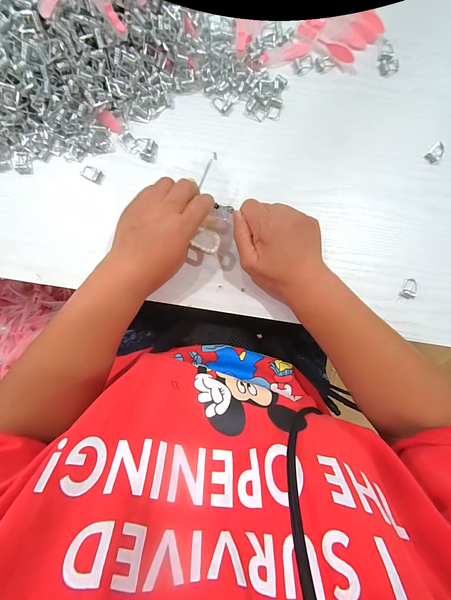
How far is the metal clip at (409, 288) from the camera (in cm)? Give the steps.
Edge pixels: (407, 278), (407, 299)
Real span ≈ 2.5 cm
Apparent span = 299 - 278 = 21 px
Focal length ≈ 280 px
Depth = focal length * real span / apparent span = 280 * 2.5 / 21 = 33.3 cm
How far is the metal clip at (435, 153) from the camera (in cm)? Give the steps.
Edge pixels: (443, 144), (426, 161)
Real span ≈ 3.0 cm
Apparent span = sqrt((443 - 426)^2 + (161 - 144)^2) = 24 px
Depth = focal length * real span / apparent span = 280 * 3.0 / 24 = 35.0 cm
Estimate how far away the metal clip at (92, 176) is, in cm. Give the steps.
Edge pixels: (82, 169), (103, 179)
Real span ≈ 2.7 cm
Apparent span = sqrt((103 - 82)^2 + (179 - 169)^2) = 23 px
Depth = focal length * real span / apparent span = 280 * 2.7 / 23 = 32.9 cm
